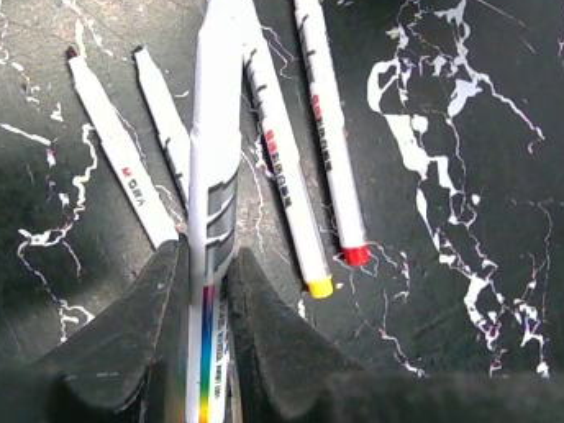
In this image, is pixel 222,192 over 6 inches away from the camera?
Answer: nope
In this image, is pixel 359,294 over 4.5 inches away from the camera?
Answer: yep
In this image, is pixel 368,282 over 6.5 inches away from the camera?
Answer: yep
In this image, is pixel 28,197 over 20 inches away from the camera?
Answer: nope
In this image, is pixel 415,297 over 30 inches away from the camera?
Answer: nope
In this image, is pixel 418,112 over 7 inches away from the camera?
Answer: yep
